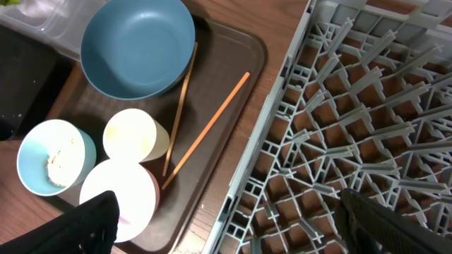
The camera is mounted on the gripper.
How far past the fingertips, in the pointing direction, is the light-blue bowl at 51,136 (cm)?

27.4

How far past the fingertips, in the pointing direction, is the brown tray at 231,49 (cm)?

35.5

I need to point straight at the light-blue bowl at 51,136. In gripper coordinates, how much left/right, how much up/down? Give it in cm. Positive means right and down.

(-29.9, 10.8)

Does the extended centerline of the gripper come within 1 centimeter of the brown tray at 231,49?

no

